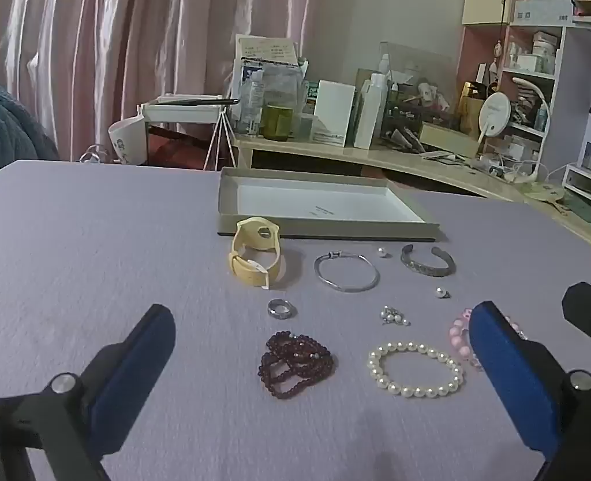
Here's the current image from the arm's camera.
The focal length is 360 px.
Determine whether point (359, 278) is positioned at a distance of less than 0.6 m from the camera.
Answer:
Yes
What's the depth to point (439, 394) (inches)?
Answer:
9.0 in
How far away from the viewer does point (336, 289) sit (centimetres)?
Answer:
34.6 cm
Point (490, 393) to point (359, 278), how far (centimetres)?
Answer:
18.1 cm
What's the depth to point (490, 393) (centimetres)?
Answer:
22.9 cm
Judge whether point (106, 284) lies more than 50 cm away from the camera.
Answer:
No
